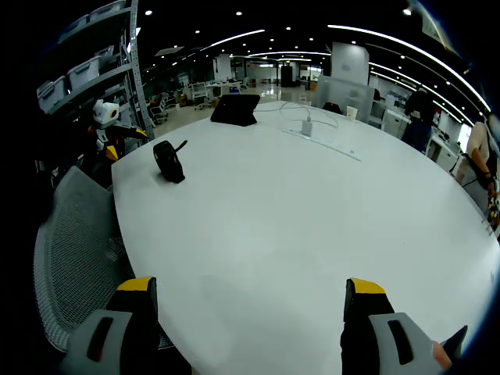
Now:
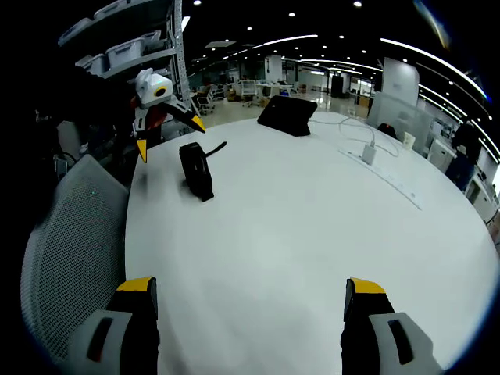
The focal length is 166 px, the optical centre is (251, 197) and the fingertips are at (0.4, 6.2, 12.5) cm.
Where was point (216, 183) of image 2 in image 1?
[185, 171]
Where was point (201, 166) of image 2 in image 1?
[173, 156]
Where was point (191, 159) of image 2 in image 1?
[164, 153]
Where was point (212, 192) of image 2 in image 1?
[183, 175]
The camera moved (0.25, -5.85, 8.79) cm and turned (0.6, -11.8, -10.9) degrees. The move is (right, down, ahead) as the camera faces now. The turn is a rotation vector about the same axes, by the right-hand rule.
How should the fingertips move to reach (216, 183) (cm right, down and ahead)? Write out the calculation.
Match in image 1: (185, 171)
Lens distortion: too large to triangulate
Depth by eye ~ 32.6 cm
Right of the camera = (x - centre x) * depth / focal length = (216 - 251) * 32.6 / 166 = -6.9 cm
Down from the camera = (y - centre y) * depth / focal length = (183 - 197) * 32.6 / 166 = -2.7 cm
Offset = (right, down, depth) - fingertips = (-6.9, -2.7, 32.6) - (0.4, 6.2, 12.5) = (-7.3, -8.9, 20.1) cm
Would the fingertips close on that exact spot? no
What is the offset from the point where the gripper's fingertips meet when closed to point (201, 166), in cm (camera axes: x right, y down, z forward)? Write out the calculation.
Match in image 1: (173, 156)
Lens distortion: too large to triangulate
Depth by eye ~ 28.9 cm
Right of the camera ~ -9.0 cm
Down from the camera ~ -5.8 cm
Offset = (right, down, depth) - fingertips = (-9.0, -5.8, 28.9) - (0.4, 6.2, 12.5) = (-9.4, -12.0, 16.4) cm
Would the fingertips close on that exact spot? no
